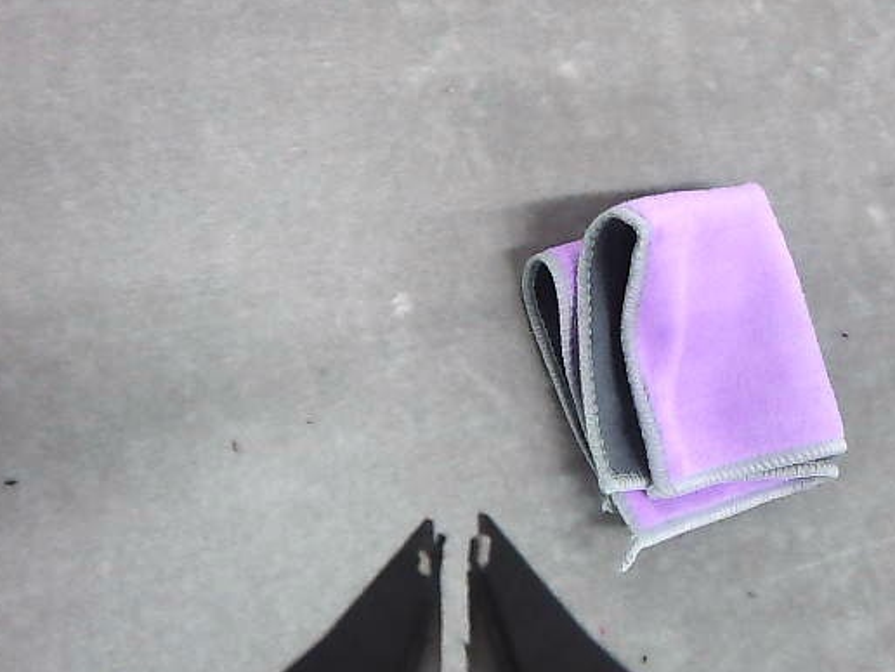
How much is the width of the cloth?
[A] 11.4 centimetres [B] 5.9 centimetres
[A] 11.4 centimetres
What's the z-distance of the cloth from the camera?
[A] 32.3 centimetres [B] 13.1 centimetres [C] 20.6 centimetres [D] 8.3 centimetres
[A] 32.3 centimetres
